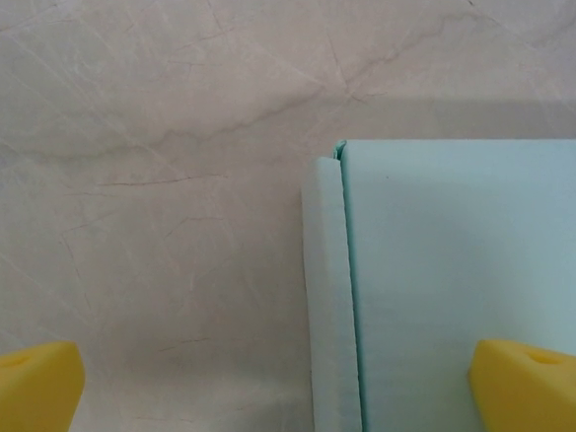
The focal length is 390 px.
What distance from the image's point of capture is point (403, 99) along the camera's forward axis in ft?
0.506

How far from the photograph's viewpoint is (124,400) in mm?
123

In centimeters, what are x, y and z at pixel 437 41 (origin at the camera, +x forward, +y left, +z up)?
(16.1, -6.1, 7.2)

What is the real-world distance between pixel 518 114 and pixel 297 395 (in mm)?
139

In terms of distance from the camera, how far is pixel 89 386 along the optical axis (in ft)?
0.401

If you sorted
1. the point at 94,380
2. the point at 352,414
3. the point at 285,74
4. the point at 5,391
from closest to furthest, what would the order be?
1. the point at 5,391
2. the point at 352,414
3. the point at 94,380
4. the point at 285,74

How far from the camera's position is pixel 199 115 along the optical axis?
0.467 ft

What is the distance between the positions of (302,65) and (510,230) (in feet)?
0.310

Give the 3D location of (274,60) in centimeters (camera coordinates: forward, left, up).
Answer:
(15.0, 0.5, 6.0)

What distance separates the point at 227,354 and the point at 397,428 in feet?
0.196

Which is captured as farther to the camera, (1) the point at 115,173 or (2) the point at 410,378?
(1) the point at 115,173

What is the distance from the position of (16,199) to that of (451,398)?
14.7cm

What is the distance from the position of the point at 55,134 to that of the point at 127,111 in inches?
1.04

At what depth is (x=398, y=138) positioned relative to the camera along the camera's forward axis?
15.1 centimetres

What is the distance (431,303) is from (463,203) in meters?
0.028

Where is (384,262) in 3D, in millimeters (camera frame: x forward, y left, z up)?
(99, -24, -12)

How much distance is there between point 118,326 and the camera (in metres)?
0.126

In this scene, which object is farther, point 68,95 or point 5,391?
point 68,95

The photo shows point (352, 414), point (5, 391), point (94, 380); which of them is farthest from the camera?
point (94, 380)

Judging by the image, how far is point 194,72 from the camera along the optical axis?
5.70 inches

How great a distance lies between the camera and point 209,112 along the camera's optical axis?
0.469 feet

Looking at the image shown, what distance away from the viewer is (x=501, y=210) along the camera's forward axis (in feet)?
0.349

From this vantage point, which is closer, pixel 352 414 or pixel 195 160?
pixel 352 414
